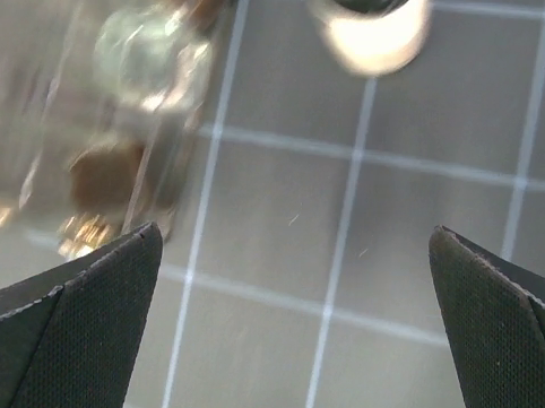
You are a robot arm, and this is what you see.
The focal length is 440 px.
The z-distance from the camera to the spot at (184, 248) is 33.3 cm.
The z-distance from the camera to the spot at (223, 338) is 32.4 cm.
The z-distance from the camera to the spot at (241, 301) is 32.0 cm.
